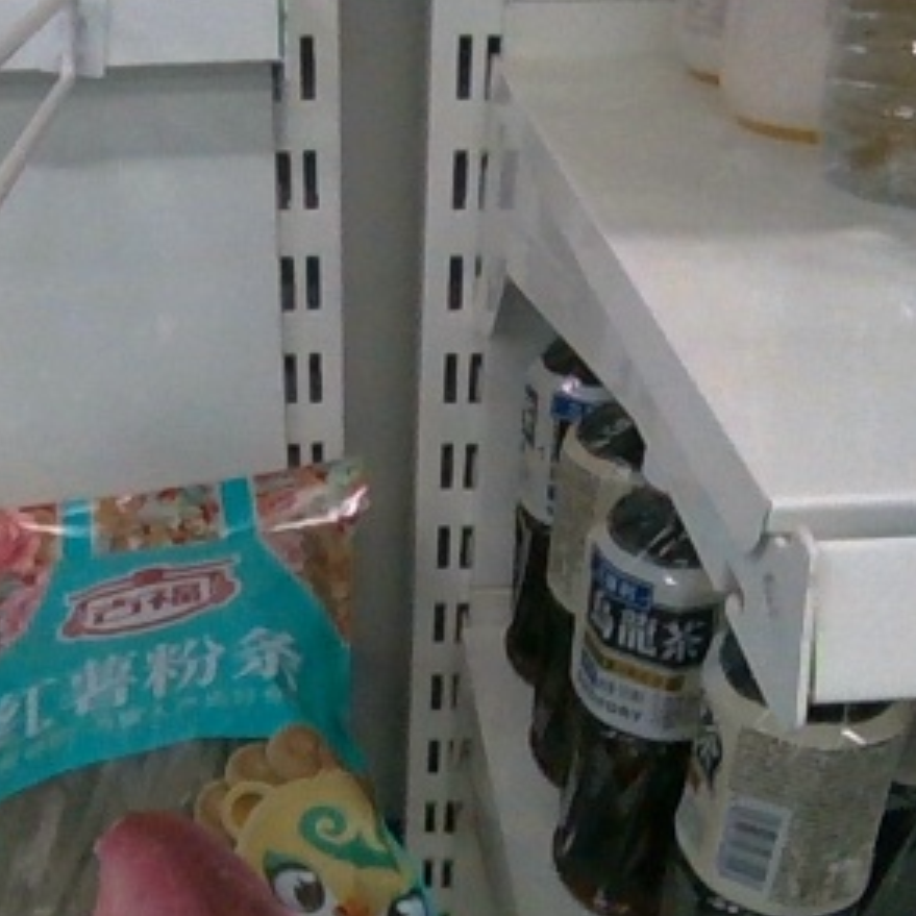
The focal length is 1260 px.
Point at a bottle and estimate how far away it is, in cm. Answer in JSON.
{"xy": [780, 808], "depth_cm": 35.9}
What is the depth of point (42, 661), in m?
0.507
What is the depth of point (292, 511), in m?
0.587
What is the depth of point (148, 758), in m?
0.439
